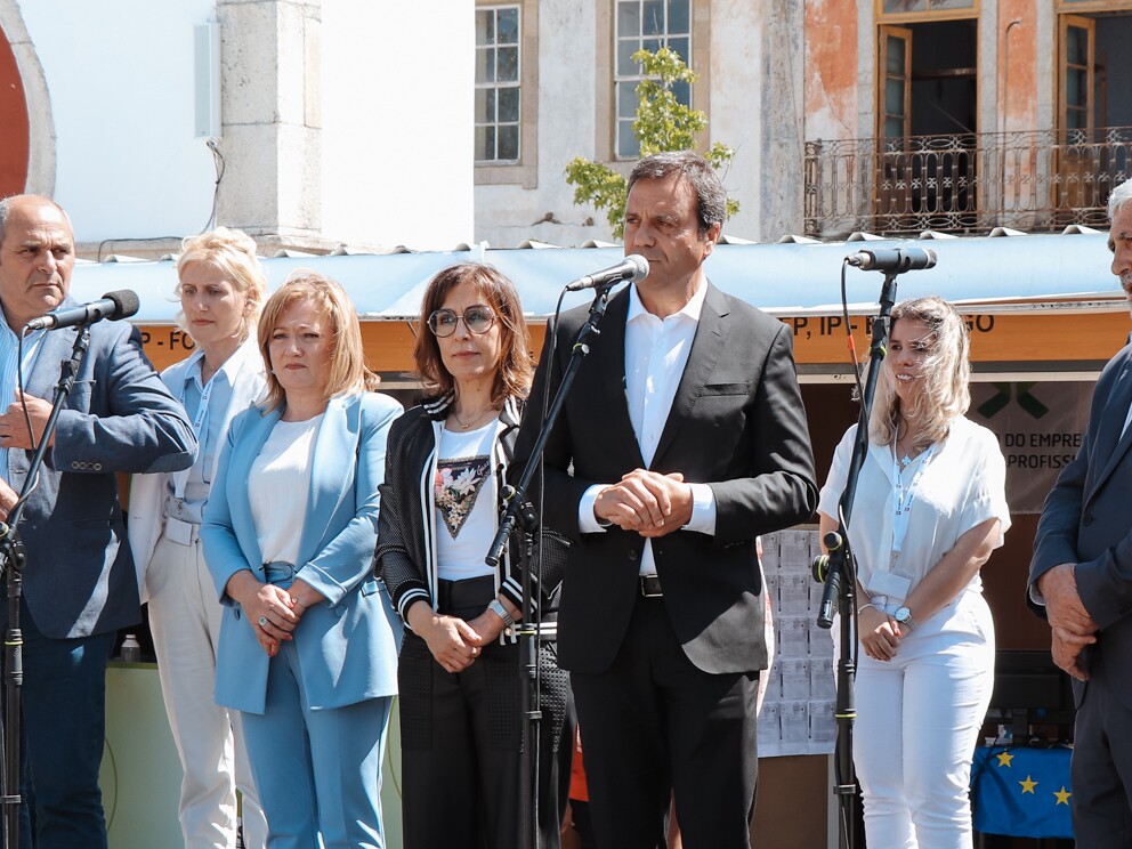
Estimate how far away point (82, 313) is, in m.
5.094
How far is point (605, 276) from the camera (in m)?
4.523
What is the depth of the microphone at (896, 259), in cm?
430.9
